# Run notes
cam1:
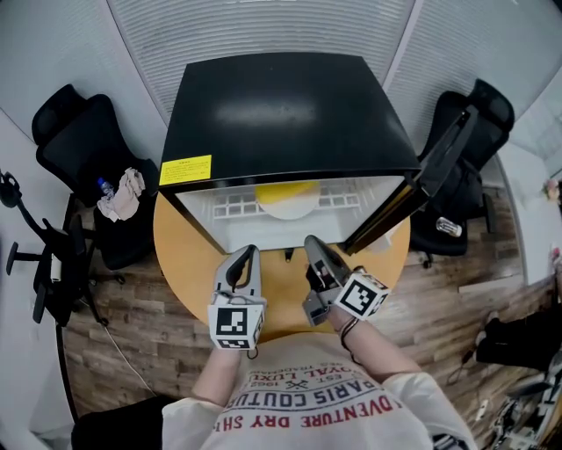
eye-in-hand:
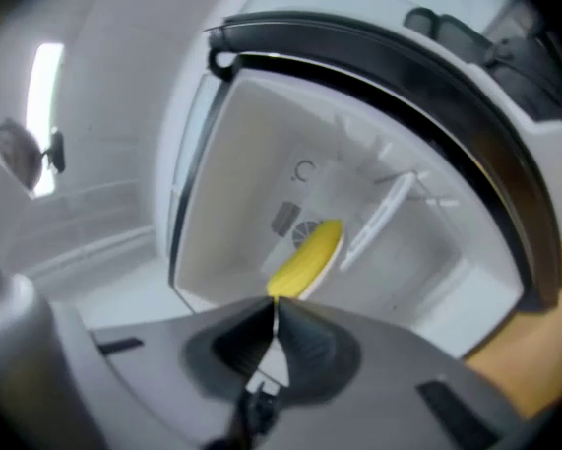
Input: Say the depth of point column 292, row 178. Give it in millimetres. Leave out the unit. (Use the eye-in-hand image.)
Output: 316
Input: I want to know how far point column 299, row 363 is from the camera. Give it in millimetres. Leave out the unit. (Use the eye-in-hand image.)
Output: 77
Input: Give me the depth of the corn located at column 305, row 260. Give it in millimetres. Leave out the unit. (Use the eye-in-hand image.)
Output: 196
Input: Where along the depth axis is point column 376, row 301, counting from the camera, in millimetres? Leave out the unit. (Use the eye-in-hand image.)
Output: 294
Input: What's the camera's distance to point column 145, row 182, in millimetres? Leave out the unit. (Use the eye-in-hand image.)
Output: 1441
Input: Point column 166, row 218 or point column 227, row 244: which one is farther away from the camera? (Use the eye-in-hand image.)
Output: point column 166, row 218
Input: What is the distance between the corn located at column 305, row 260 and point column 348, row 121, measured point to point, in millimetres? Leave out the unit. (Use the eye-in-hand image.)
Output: 164
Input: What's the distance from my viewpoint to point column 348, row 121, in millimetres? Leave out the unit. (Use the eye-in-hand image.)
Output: 102
